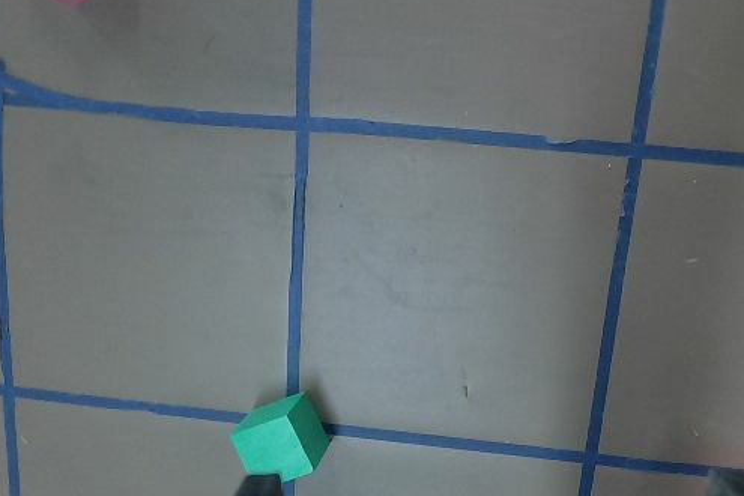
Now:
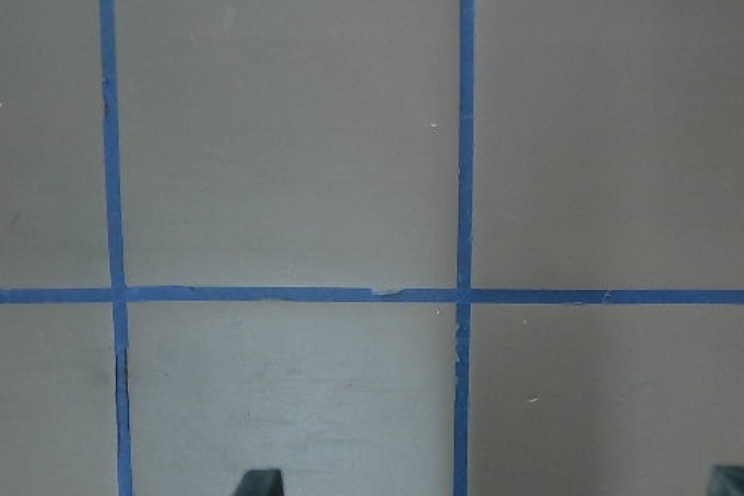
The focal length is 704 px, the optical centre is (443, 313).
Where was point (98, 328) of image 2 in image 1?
[281, 155]
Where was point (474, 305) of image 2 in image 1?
[645, 161]
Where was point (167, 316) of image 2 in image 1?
[347, 149]
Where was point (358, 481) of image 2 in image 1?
[511, 323]
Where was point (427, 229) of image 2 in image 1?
[609, 79]
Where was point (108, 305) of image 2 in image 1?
[292, 134]
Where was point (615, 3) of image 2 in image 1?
out of view
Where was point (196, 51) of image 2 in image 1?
out of view
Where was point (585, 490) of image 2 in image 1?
[729, 352]
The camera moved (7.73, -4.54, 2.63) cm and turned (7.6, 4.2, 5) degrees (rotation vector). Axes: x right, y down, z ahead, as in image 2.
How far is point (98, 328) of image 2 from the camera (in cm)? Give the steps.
Match in image 1: (281, 155)
Lens distortion: small
With the camera's turn undone = (281, 155) rotated by (-7.6, -4.2, -5) degrees = (220, 265)
Parallax in x = 220 − 98 = 122 px
Pixels from centre = 220 − 443 = -223 px
Depth = (focal length × move right − pixels from centre × move ahead) / parallax = (704 × 7.73 − (-223) × 2.63) / 122 = (5441.92 − (-586.49)) / 122 = 6028.41 / 122 = 49.4 cm
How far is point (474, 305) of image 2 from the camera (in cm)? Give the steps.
Match in image 1: (645, 161)
Lens distortion: small
With the camera's turn undone = (645, 161) rotated by (-7.6, -4.2, -5) degrees = (577, 244)
Parallax in x = 577 − 474 = 103 px
Pixels from centre = 577 − 443 = 134 px
Depth = (focal length × move right − pixels from centre × move ahead) / parallax = (704 × 7.73 − 134 × 2.63) / 103 = (5441.92 − 352.42) / 103 = 5089.5 / 103 = 49.4 cm
